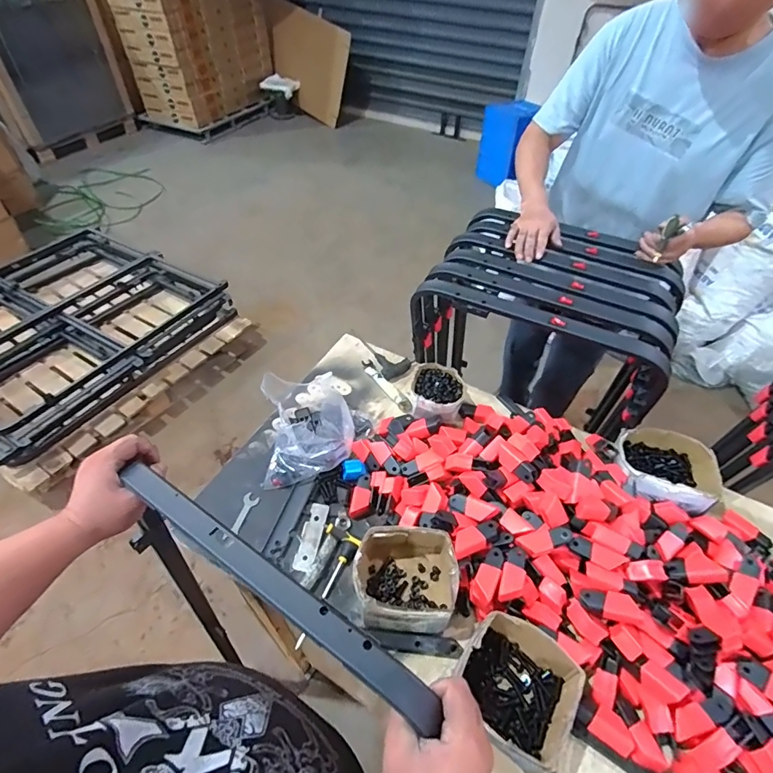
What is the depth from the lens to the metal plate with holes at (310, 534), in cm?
78.5
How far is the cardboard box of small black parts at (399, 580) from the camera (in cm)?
70.9
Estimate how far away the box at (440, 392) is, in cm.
97.5
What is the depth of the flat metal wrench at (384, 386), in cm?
102.6
